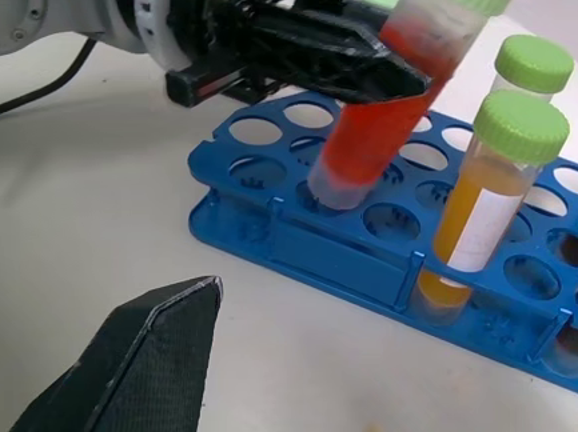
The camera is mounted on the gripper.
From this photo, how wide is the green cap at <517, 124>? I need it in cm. About 3.3 cm.
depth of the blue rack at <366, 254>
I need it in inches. Estimated at 9.8 in.
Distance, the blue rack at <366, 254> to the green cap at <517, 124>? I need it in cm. roughly 9.2 cm
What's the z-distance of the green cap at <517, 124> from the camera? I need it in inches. 7.6 in.
